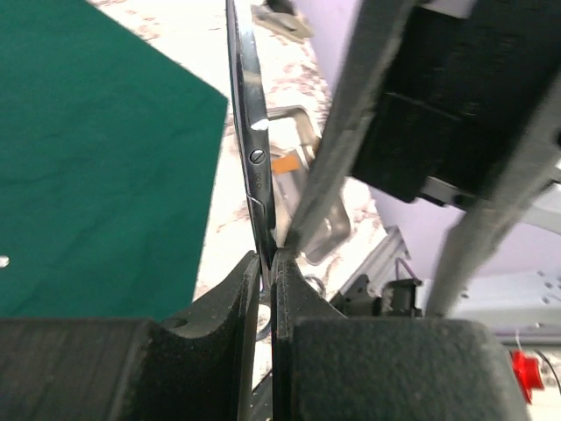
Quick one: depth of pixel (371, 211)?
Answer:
29.9 in.
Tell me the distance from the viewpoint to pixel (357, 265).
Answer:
26.3 in.
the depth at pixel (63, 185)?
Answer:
12.5 in.
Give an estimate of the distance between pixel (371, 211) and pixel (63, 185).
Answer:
23.4 in.
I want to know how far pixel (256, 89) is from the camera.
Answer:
4.1 in.
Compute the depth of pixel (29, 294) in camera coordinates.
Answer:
11.0 in.
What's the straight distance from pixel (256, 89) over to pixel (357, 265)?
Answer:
23.6 in.
